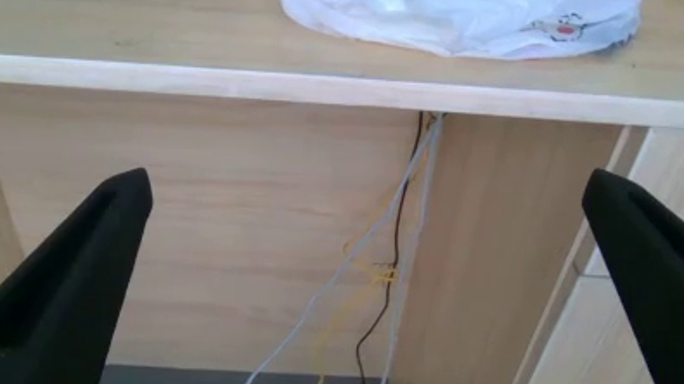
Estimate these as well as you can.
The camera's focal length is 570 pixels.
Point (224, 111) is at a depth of 85.8cm.
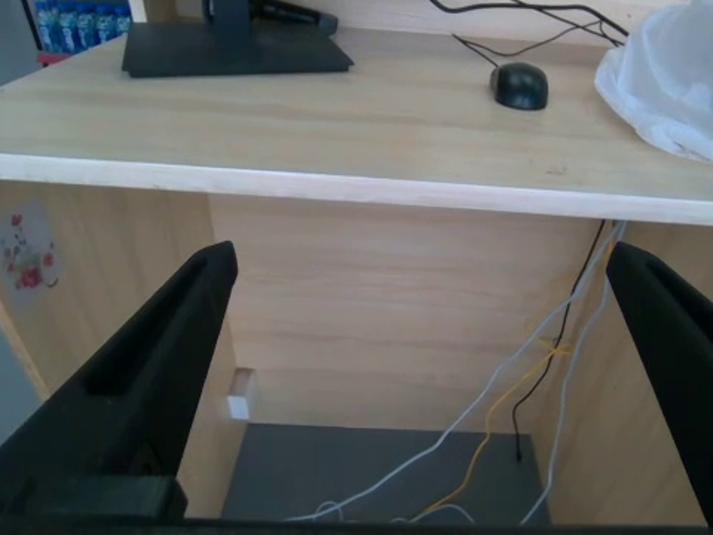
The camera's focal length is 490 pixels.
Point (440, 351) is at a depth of 104.1cm.
